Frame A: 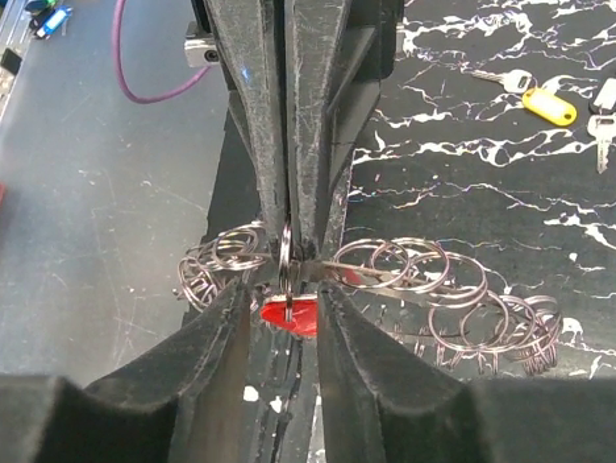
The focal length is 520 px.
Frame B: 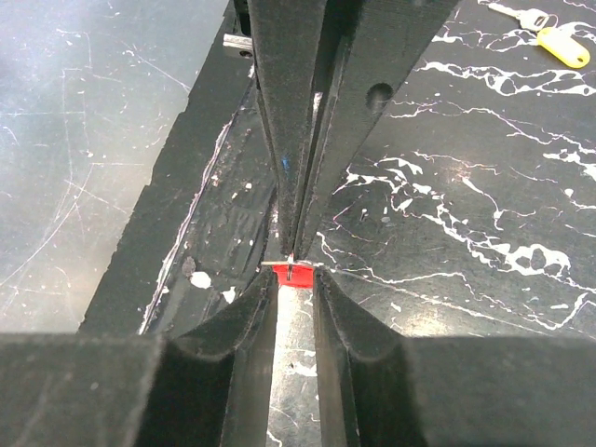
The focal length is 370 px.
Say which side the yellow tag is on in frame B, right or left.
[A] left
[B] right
B
